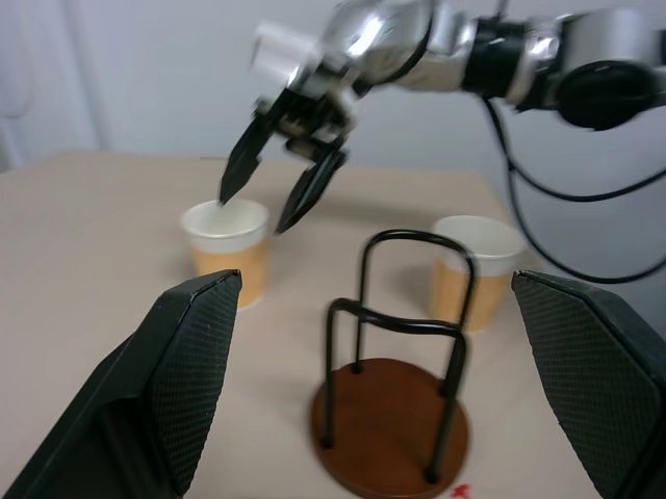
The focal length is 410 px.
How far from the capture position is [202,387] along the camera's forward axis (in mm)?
76

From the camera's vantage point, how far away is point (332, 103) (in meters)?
0.297

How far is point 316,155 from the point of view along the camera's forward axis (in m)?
0.317

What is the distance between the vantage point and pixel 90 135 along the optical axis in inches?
36.01

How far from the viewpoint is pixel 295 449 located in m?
0.258

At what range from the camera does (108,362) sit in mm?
63

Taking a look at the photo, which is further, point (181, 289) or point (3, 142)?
point (3, 142)

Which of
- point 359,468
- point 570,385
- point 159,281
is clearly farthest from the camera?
point 159,281

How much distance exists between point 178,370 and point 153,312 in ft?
0.041

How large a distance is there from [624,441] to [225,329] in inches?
2.98

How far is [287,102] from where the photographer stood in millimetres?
305

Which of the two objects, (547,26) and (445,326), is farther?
(547,26)

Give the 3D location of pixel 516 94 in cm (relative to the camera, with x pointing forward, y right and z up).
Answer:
(32.1, 14.4, 12.5)

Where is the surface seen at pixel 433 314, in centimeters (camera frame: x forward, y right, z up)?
(36.7, 8.9, -5.6)

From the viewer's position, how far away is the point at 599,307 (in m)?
0.073

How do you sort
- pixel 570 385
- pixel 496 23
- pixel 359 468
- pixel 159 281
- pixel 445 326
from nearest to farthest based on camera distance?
pixel 570 385
pixel 445 326
pixel 359 468
pixel 496 23
pixel 159 281

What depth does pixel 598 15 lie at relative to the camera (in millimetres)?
287

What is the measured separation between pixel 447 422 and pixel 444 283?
14.8cm

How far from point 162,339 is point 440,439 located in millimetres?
190

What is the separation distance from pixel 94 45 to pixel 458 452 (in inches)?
37.85

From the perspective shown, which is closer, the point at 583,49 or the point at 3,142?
the point at 583,49

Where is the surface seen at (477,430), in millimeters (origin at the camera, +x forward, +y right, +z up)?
(270, 95, -119)

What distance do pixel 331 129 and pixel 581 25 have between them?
0.194m
